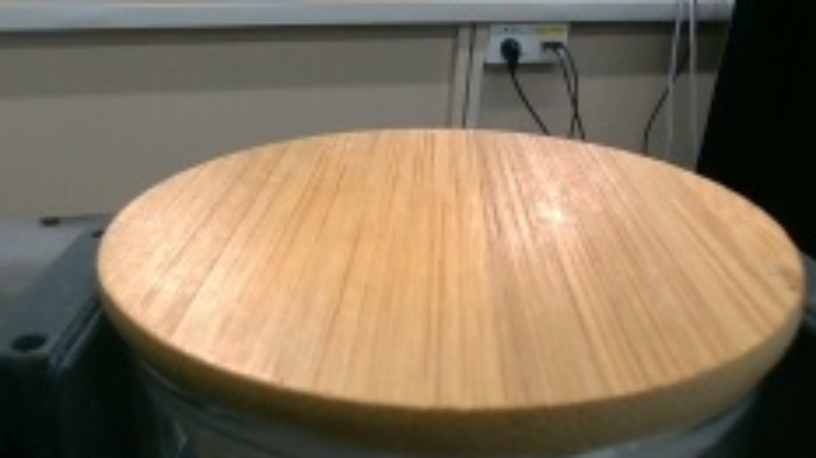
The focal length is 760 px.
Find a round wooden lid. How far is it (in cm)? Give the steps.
Pixel: (422, 291)
Edge pixels: (103, 293), (800, 293)
Size in the image = 800 - 103 = 697 px
True size: about 6.5 cm
Depth = focal length * true size / size in the image = 760 * 6.5 / 697 = 7.1 cm
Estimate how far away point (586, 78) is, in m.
1.522
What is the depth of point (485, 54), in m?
1.441
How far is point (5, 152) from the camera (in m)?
1.304
